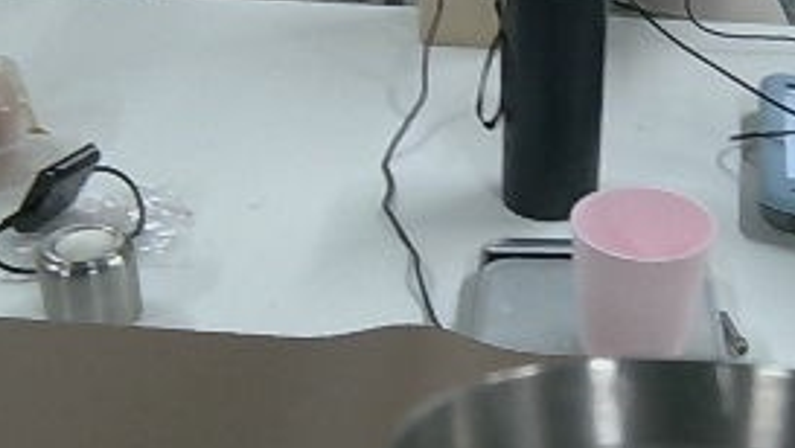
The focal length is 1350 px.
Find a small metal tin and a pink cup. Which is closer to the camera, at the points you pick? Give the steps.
Small metal tin: at (88, 263), depth ≈ 79.4 cm
Pink cup: at (639, 240), depth ≈ 69.8 cm
Compare the depths: 69.8 < 79.4
Closer to the camera: pink cup
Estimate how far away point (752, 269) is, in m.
0.899
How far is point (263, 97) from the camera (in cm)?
111.0
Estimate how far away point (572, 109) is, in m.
0.906
